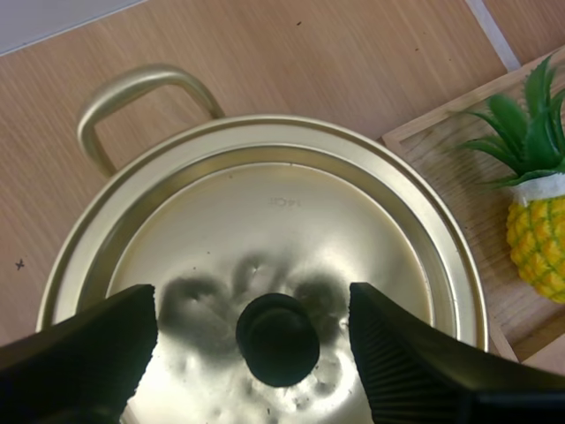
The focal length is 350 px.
Q: Checking: how far is the black knob at (278, 339) from my camera right now? [cm]
A: 10.5
Q: Depth ordering question: the spot at pixel (259, 178) in front of the spot at pixel (506, 345) relative to the camera? (Y/N)
A: Y
Q: Tell me the distance between the camera and the spot at pixel (519, 247). [cm]
A: 19.2
Q: What depth would a depth sensor at the camera report for the spot at pixel (274, 97)? [cm]
A: 22.4
Q: Tell me how far into the scene the spot at pixel (370, 301) sits, measured from the camera. [cm]
A: 9.6
